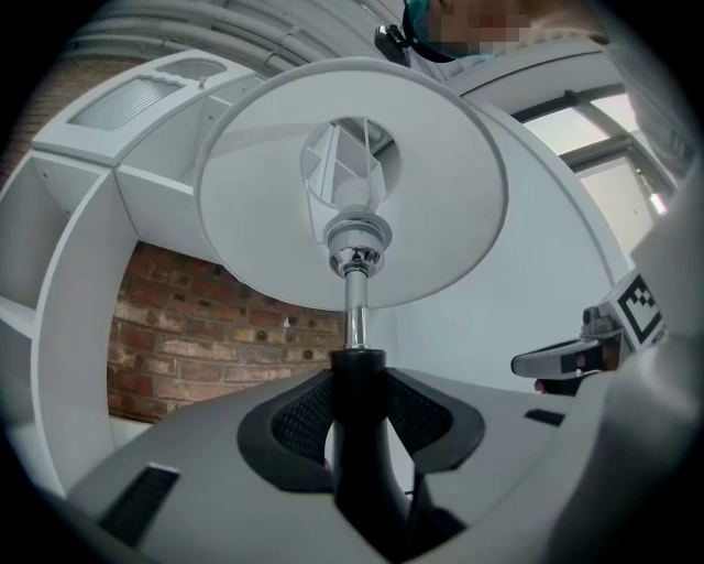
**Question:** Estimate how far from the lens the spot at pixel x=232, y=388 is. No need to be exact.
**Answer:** Estimated at 36cm.

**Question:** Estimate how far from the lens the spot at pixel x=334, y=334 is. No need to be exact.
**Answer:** Estimated at 66cm.

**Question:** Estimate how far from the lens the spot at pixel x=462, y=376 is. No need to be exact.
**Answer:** Estimated at 54cm.

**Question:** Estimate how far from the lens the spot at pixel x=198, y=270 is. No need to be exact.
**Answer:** Estimated at 38cm.

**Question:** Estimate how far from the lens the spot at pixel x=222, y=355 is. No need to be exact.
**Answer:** Estimated at 37cm.

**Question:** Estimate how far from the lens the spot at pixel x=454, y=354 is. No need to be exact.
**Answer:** Estimated at 59cm.

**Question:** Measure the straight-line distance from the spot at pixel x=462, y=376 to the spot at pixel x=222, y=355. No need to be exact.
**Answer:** They're about 83cm apart.

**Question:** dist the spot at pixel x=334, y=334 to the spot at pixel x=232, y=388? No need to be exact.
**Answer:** Roughly 41cm in a straight line.

